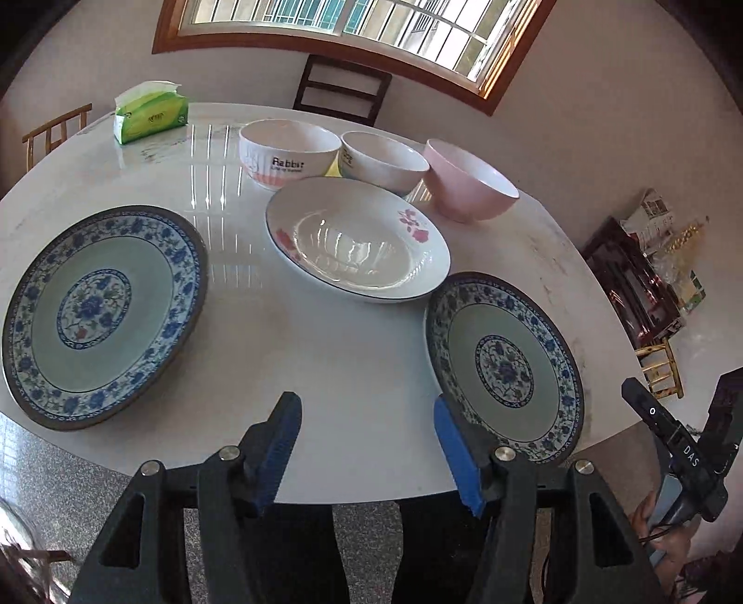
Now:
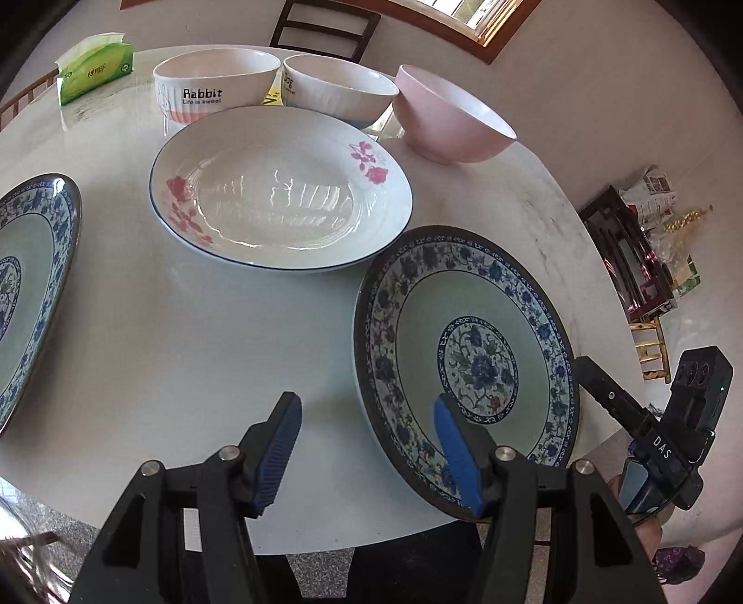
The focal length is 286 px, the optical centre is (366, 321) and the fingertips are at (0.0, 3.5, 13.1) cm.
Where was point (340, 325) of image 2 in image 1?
[411, 340]
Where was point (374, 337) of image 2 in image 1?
[437, 344]
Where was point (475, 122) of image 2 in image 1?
[488, 189]
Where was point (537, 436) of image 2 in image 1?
[552, 419]
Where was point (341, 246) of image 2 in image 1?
[406, 286]
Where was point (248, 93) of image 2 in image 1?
[322, 166]
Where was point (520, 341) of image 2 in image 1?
[531, 352]
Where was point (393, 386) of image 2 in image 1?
[450, 376]
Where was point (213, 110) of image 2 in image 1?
[295, 177]
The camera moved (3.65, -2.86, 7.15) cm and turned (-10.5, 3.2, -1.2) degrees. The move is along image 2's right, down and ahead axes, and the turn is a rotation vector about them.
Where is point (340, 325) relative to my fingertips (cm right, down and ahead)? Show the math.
In image 1: (411, 340)
Lens distortion: small
With the camera's turn undone = (411, 340) rotated by (10.5, -3.2, 1.2) degrees = (395, 288)
Disparity in x = 395 - 340 = 55 px
Pixels from centre = 395 - 366 = 29 px
Depth = (focal length * move right - pixels from centre * move ahead) / disparity = (286 * 3.65 - 29 * 7.15) / 55 = (1043.9 - 207.35) / 55 = 836.55 / 55 = 15.2 cm
Right of the camera = (x - centre x) * depth / focal length = (340 - 366) * 15.2 / 286 = -1.4 cm
Down from the camera = (y - centre y) * depth / focal length = (325 - 321) * 15.2 / 286 = 0.2 cm
From the fingertips = (right, down, depth) - fingertips = (-1.4, 0.2, 15.2) - (0.0, 3.5, 13.1) = (-1.4, -3.3, 2.1) cm
Between the fingers? no
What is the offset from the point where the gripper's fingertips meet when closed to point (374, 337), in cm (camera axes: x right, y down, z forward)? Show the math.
In image 1: (437, 344)
Lens distortion: small
With the camera's turn undone = (437, 344) rotated by (10.5, -3.2, 1.2) degrees = (420, 293)
Disparity in x = 420 - 374 = 46 px
Pixels from centre = 420 - 366 = 54 px
Depth = (focal length * move right - pixels from centre * move ahead) / disparity = (286 * 3.65 - 54 * 7.15) / 46 = (1043.9 - 386.1) / 46 = 657.8 / 46 = 14.3 cm
Right of the camera = (x - centre x) * depth / focal length = (374 - 366) * 14.3 / 286 = 0.4 cm
Down from the camera = (y - centre y) * depth / focal length = (337 - 321) * 14.3 / 286 = 0.8 cm
From the fingertips = (right, down, depth) - fingertips = (0.4, 0.8, 14.3) - (0.0, 3.5, 13.1) = (0.4, -2.7, 1.2) cm
Between the fingers? no
